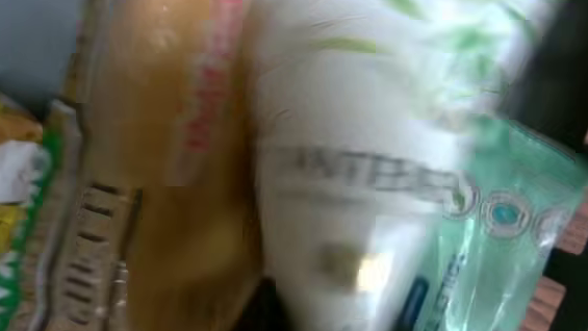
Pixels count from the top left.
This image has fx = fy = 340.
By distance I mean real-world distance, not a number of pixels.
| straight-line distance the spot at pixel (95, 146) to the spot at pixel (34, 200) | 2.0 cm |
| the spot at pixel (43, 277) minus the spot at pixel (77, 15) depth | -4.7 cm |
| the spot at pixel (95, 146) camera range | 7.9 cm |
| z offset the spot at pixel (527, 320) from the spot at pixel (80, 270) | 2.5 cm |
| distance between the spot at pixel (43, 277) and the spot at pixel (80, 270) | 0.9 cm |
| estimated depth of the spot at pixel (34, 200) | 8.2 cm |
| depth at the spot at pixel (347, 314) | 6.8 cm |
